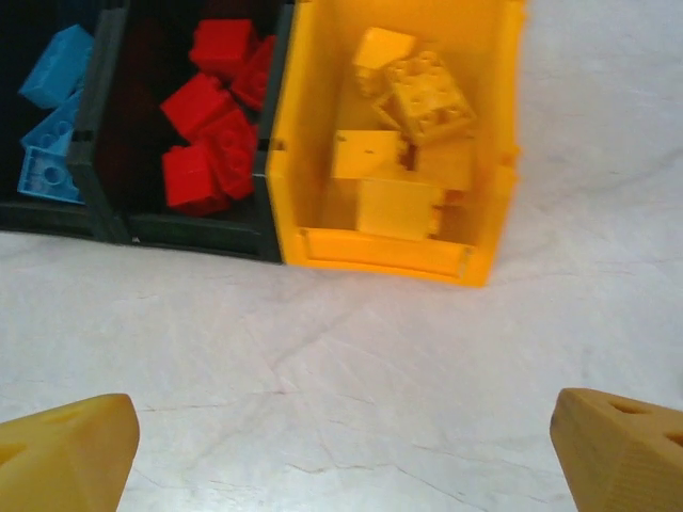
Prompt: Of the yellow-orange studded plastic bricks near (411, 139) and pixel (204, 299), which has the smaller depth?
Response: the yellow-orange studded plastic bricks near (411, 139)

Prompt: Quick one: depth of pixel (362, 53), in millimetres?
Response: 272 mm

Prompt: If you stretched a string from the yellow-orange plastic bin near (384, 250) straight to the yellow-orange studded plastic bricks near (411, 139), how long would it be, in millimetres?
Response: 71 mm

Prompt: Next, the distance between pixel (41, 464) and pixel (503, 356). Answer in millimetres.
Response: 242 mm

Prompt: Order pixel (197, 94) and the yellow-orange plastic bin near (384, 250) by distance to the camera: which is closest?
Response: the yellow-orange plastic bin near (384, 250)

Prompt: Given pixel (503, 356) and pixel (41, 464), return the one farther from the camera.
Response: pixel (503, 356)

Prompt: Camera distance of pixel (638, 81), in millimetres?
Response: 268 mm

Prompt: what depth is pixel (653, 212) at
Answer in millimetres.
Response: 253 mm

